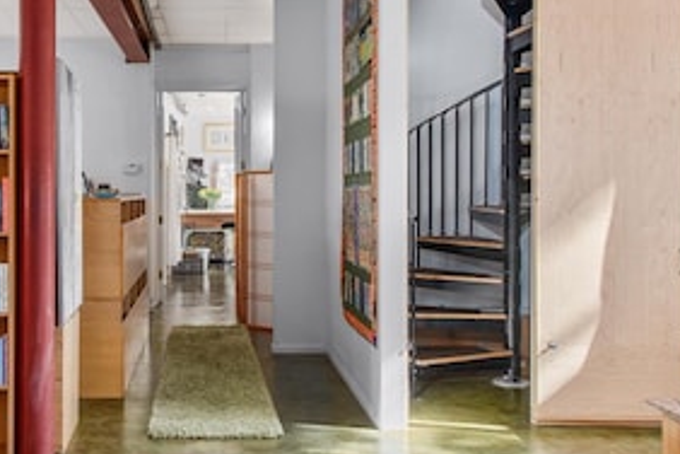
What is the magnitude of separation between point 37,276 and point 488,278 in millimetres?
3238

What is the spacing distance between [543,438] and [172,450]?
1.94m

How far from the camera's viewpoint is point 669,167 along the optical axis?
15.3 feet

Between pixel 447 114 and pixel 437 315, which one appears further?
pixel 447 114

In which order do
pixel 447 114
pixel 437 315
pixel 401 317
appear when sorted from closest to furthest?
1. pixel 401 317
2. pixel 437 315
3. pixel 447 114

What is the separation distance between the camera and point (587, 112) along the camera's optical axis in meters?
4.59

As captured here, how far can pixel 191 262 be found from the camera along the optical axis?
1279cm

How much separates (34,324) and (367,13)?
8.44 feet

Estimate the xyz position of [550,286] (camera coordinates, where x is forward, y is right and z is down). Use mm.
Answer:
(4544, 1126, 321)

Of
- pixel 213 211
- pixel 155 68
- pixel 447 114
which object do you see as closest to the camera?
pixel 447 114

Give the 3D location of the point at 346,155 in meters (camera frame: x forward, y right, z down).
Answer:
(5.31, 0.01, -0.49)

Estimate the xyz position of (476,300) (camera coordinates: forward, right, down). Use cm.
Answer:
(642, 103, 58)

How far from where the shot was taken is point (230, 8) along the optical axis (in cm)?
684

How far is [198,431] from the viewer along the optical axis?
159 inches

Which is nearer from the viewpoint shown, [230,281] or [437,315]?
[437,315]

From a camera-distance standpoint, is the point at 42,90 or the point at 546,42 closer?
the point at 42,90

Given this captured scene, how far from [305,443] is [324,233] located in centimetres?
241

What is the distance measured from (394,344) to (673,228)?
5.61 ft

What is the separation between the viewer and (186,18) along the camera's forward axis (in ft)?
23.5

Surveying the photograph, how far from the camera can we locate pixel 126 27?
6.40m

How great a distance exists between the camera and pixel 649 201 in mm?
4656

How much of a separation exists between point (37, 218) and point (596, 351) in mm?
3134

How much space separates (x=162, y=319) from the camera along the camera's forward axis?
7.56 m
